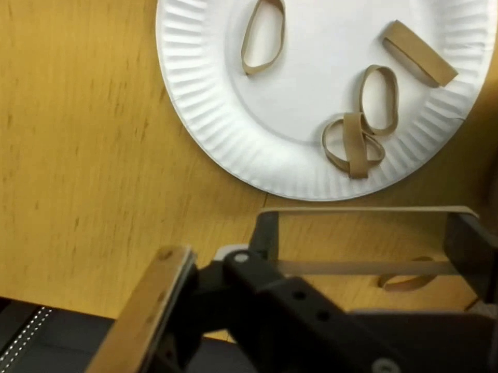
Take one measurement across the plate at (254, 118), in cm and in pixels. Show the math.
Physical span ≈ 21.5 cm
Edges: (171, 100), (474, 100)
Span in pixels = 474 − 171 = 303 px
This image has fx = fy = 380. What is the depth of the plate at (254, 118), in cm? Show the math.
Distance from the camera = focal length × physical span / span in pixels = 380 × 21.5 / 303 = 27.0 cm
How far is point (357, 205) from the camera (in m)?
0.322
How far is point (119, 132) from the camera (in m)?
0.295
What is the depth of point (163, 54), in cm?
25.9
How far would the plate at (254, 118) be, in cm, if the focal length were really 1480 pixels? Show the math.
Distance from the camera = focal length × physical span / span in pixels = 1480 × 21.5 / 303 = 105.0 cm
